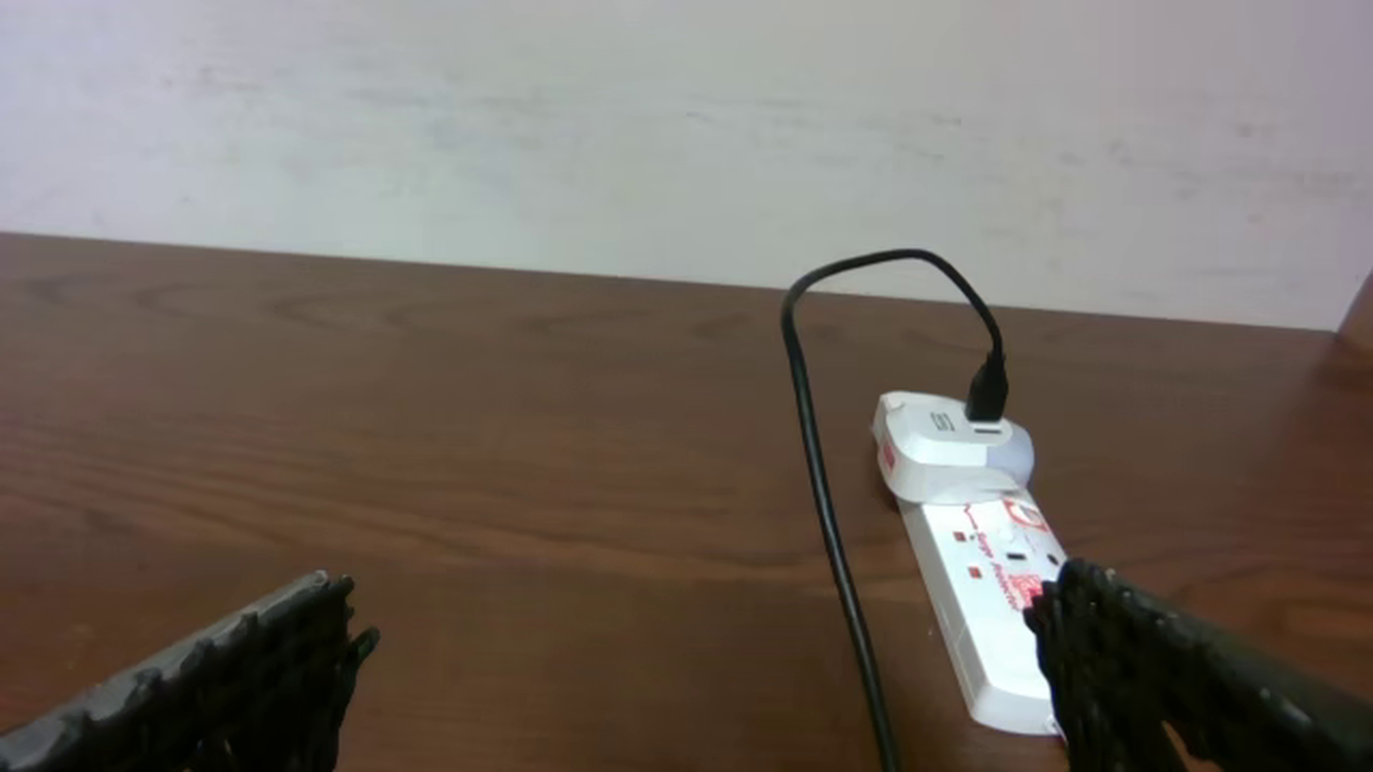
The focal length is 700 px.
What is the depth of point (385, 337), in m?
0.495
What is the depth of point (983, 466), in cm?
32.9
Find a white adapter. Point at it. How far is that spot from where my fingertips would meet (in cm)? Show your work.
Where the fingertips would meet: pixel (678, 638), depth ~ 9.5 cm
White adapter: pixel (955, 462), depth ~ 32.9 cm
Ahead = object depth - fingertip depth = 32.9 - 9.5 = 23.4 cm
Right of the fingertips ~ 13.1 cm
Down from the fingertips ~ 0.3 cm
Total distance = sqrt(ahead**2 + right**2 + down**2) = sqrt(23.4**2 + 13.1**2 + 0.3**2) = 26.8 cm
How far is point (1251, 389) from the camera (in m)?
0.488
